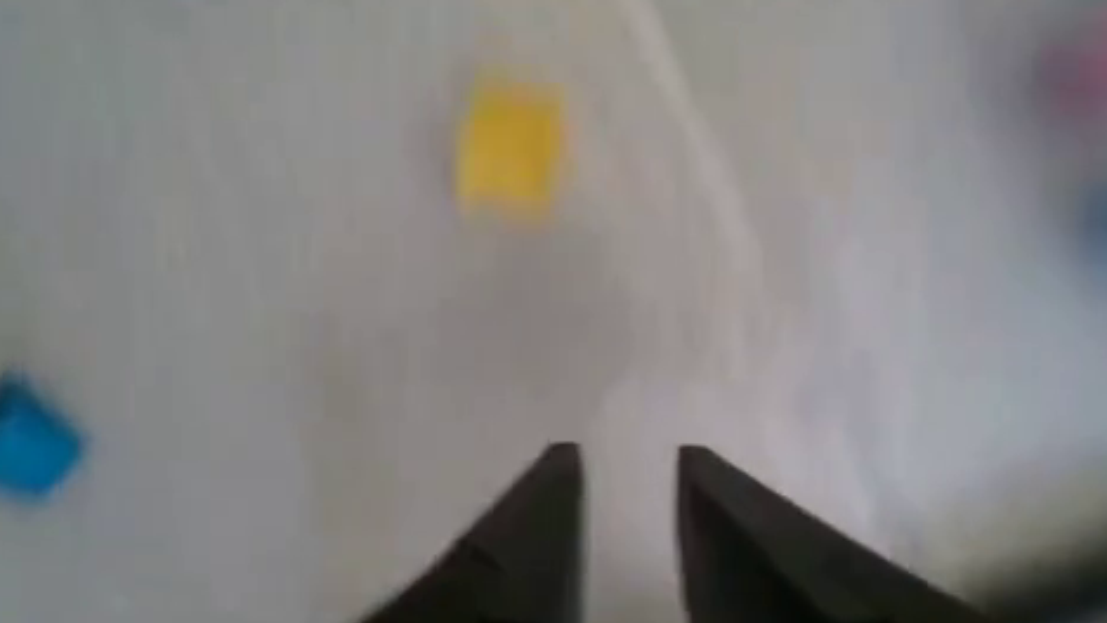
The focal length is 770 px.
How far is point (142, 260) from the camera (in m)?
0.27
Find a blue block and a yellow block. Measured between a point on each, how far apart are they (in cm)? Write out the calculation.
Blue block: at (20, 442), depth: about 26.5 cm
Yellow block: at (511, 145), depth: about 24.7 cm
Difference in the image plane: about 19.8 cm
Depth difference = 26.5 - 24.7 = 1.8 cm
Straight-line distance = sqrt(difference in the image plane^2 + depth difference^2) = sqrt(19.8^2 + 1.8^2) = 19.9 cm
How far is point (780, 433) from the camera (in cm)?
27.4
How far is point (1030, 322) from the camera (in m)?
0.27
